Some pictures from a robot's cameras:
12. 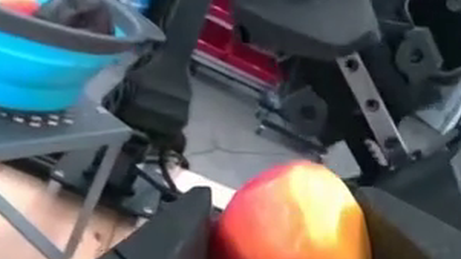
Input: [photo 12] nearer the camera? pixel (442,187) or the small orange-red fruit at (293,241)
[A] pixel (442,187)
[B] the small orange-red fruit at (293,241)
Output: [B]
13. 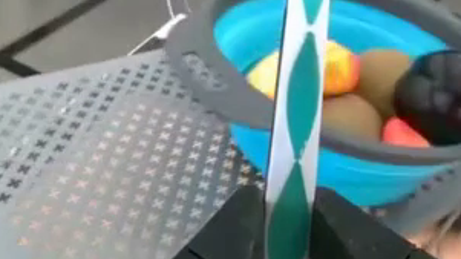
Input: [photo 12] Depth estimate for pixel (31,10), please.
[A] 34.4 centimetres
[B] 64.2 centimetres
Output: [A]
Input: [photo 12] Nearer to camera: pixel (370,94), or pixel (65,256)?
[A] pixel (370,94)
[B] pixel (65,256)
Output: [A]
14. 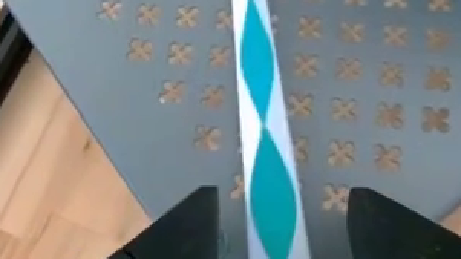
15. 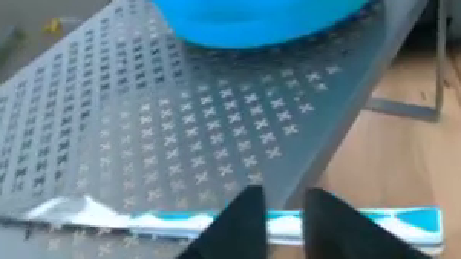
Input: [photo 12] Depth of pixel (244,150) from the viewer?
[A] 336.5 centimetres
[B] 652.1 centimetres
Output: [A]
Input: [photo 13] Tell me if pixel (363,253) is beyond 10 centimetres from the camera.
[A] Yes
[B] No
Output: [B]
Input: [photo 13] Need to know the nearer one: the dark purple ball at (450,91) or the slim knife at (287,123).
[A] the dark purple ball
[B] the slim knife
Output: [B]
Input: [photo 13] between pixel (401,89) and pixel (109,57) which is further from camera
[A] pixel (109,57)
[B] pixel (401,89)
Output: [A]
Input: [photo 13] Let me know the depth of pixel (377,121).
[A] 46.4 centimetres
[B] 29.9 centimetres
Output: [B]
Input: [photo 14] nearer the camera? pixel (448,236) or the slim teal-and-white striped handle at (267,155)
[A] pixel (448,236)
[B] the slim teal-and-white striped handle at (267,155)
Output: [A]
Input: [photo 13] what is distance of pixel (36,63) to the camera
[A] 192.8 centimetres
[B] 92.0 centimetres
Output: [A]
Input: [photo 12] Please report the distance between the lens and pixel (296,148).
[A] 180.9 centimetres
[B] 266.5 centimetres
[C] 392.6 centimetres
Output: [C]
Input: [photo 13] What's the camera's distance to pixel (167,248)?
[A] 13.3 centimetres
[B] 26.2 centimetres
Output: [B]
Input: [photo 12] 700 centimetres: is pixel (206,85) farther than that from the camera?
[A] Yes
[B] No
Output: [B]
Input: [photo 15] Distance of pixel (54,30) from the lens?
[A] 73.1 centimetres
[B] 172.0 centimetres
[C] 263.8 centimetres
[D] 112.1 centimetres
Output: [C]
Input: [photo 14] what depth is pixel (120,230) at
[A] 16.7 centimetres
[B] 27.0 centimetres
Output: [B]
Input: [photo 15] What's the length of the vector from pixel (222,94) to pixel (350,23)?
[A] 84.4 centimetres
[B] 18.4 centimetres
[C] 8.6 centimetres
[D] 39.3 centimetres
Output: [C]
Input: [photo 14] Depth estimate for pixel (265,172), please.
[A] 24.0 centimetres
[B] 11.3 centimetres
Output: [B]
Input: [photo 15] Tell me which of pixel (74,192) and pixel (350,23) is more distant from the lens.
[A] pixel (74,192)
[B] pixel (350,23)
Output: [B]
